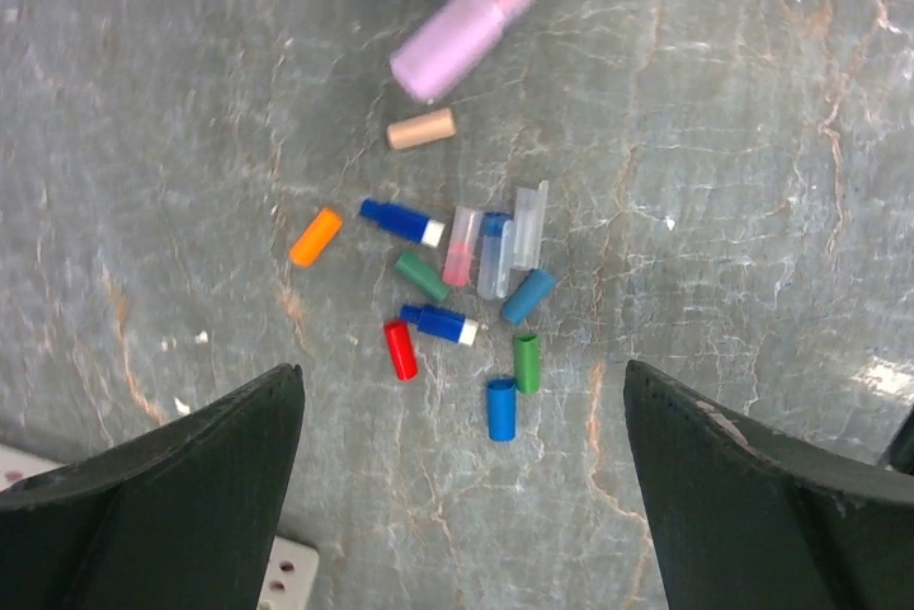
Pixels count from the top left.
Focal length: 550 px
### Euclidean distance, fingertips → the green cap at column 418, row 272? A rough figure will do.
Roughly 13 cm.

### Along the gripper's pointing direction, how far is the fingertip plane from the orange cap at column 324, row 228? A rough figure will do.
Still 12 cm.

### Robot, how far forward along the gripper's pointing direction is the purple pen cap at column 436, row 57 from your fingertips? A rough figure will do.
Around 13 cm forward.

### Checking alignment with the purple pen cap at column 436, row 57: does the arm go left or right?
left

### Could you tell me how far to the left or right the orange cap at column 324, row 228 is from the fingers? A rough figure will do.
7 cm left, approximately.

